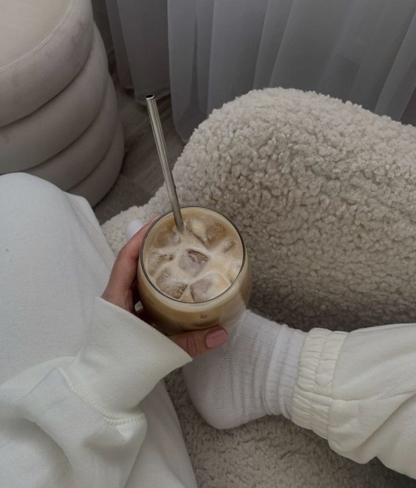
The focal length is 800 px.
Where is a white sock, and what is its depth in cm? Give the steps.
Location: (247, 373)
Edge pixels: (199, 412), (300, 330)
Size in pixels = √((300 - 199)² + (412 - 330)²) = 130 px
True size ≈ 12.3 cm
Depth = focal length × true size / size in pixels = 800 × 12.3 / 130 = 75.7 cm
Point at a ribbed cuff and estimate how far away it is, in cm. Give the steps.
Location: (121, 359)
Edge pixels: (72, 380), (168, 338)
Size in pixels = √((168 - 72)² + (380 - 338)²) = 105 px
True size ≈ 8.3 cm
Depth = focal length × true size / size in pixels = 800 × 8.3 / 105 = 63.2 cm
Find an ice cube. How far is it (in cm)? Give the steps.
Location: (208, 287)
Edge pixels: (191, 295), (226, 279)
Size in pixels = √((226 - 191)² + (295 - 279)²) = 38 px
True size ≈ 3.0 cm
Depth = focal length × true size / size in pixels = 800 × 3.0 / 38 = 63.2 cm
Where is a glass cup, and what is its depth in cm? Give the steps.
Location: (187, 310)
Edge pixels: (153, 222), (221, 326)
Size in pixels = √((221 - 153)² + (326 - 222)²) = 124 px
True size ≈ 9.7 cm
Depth = focal length × true size / size in pixels = 800 × 9.7 / 124 = 62.6 cm
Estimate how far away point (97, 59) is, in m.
0.963
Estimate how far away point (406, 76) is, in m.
0.854
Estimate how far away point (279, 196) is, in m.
0.716
